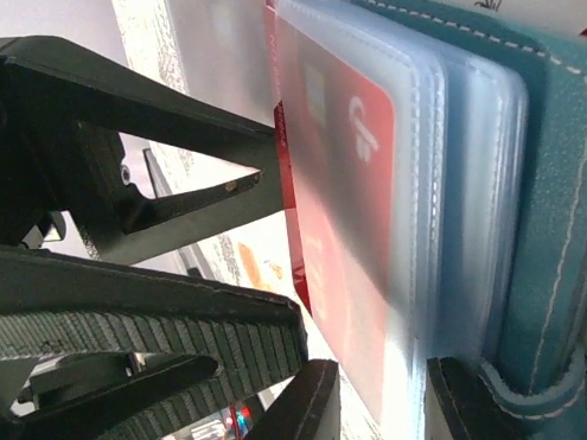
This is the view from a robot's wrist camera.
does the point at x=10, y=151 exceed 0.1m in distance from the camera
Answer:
Yes
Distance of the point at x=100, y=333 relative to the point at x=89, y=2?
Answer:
About 54.1cm apart.
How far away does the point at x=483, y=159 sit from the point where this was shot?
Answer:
That's 6.4cm.
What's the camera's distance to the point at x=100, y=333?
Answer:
Roughly 8.3cm from the viewpoint.
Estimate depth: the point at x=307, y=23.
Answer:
It's 9.2cm away.
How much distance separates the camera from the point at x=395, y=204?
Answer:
I'd estimate 8.0cm.
